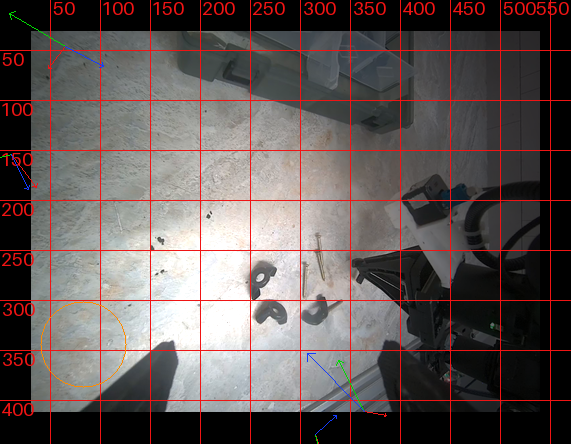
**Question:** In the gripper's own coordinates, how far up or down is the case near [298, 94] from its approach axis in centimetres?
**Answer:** Estimate: 9.8 cm up.

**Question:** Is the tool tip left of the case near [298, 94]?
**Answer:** yep

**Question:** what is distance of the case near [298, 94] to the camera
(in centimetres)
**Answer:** Estimated at 23.2 cm.

